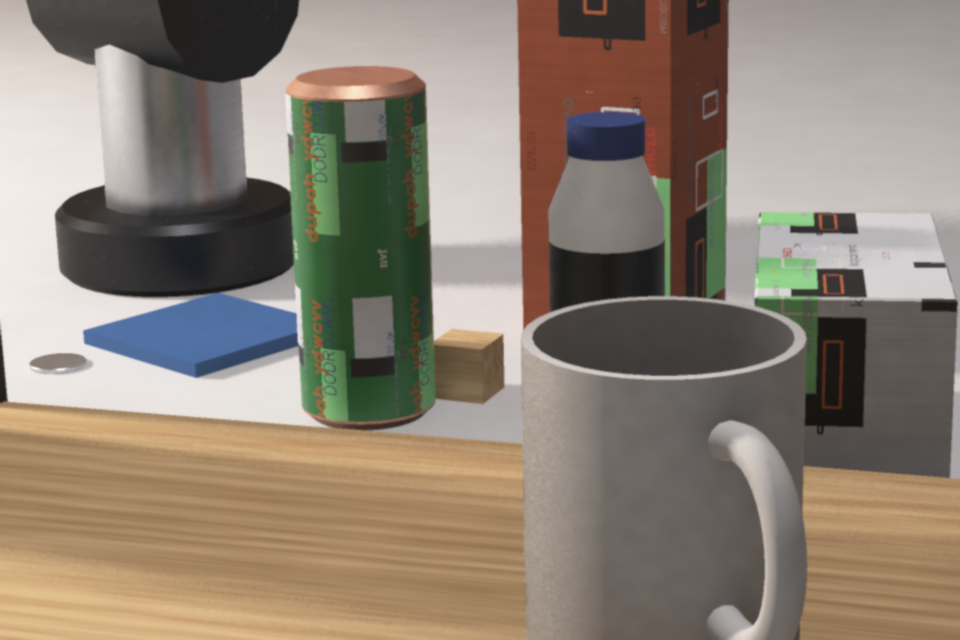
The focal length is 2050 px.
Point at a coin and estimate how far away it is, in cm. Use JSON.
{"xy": [57, 363], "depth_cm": 87.4}
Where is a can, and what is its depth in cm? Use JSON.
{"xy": [362, 245], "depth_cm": 76.4}
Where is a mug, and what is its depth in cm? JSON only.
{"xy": [663, 471], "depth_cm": 51.0}
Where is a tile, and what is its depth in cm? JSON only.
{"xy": [199, 334], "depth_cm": 89.6}
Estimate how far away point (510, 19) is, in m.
1.84
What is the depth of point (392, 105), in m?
0.75
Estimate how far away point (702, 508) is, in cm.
51.3
